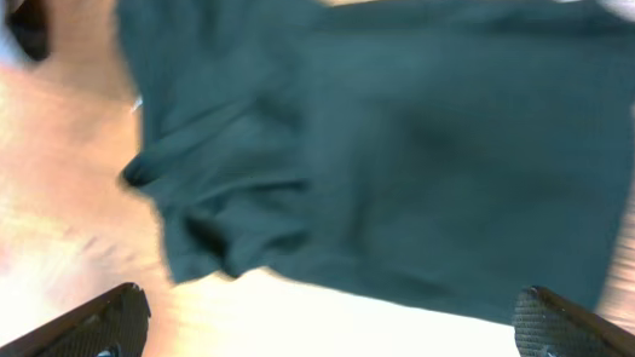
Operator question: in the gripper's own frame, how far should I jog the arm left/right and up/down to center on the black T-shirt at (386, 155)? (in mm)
40 mm to the right, 46 mm down.
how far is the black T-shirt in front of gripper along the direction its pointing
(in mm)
About 195 mm.
